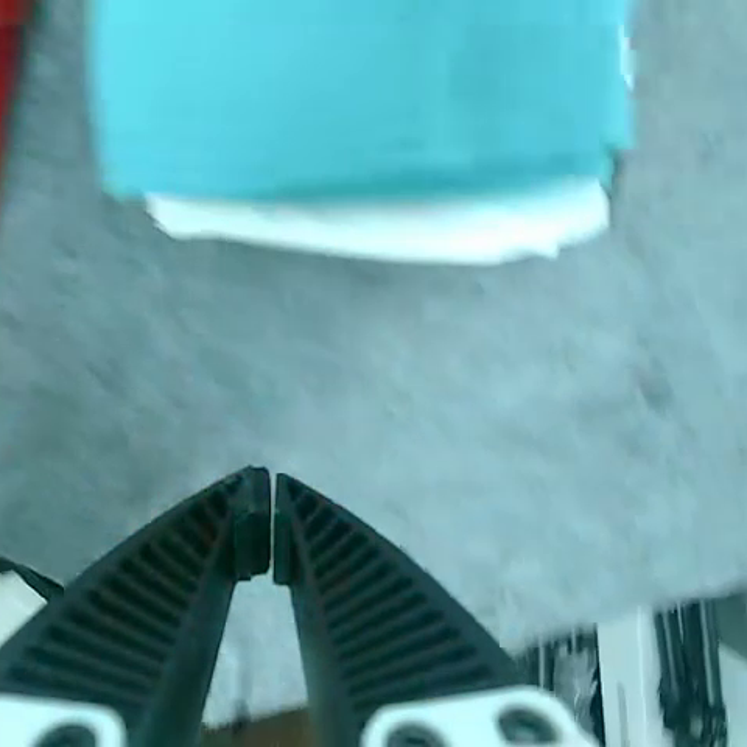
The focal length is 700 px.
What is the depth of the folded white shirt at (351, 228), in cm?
22.7
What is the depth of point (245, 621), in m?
0.277
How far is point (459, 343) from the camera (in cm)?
27.0
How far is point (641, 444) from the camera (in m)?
0.295
